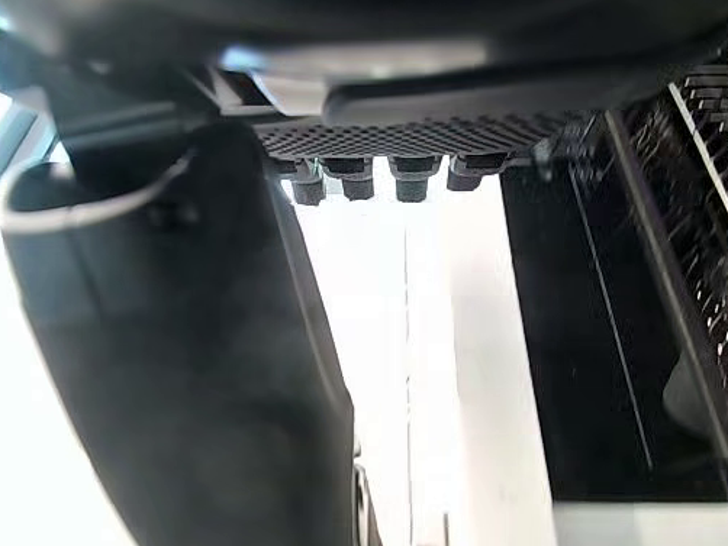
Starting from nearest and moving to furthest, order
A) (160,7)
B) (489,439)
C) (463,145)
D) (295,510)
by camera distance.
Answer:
1. (160,7)
2. (295,510)
3. (463,145)
4. (489,439)

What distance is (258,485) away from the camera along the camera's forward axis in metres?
0.061

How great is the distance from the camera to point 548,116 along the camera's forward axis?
69 mm

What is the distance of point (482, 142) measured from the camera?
0.280 feet

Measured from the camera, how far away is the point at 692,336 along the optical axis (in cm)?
26.5

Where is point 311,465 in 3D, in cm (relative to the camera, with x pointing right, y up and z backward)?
(-0.8, -2.8, -6.5)

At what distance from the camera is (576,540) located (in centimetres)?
20.4

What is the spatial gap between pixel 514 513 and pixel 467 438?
35 mm

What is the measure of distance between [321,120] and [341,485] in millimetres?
59

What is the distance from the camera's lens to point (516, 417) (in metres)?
0.202

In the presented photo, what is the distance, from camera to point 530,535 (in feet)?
0.587

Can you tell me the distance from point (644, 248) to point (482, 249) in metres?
0.143

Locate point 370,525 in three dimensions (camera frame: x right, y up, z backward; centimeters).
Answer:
(0.1, -4.8, -8.3)

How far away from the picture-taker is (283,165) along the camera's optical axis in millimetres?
112

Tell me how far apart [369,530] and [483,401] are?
0.138m

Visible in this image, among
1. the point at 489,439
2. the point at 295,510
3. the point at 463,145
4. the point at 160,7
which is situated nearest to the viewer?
the point at 160,7

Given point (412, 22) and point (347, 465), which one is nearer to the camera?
point (412, 22)

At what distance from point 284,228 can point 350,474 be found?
42mm

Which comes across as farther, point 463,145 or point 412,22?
point 463,145

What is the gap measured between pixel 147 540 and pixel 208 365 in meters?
0.024

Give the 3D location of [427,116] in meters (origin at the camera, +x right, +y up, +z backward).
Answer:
(0.009, 0.023, -0.065)

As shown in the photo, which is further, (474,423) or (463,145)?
(474,423)

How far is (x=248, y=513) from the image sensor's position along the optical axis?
6.1 cm
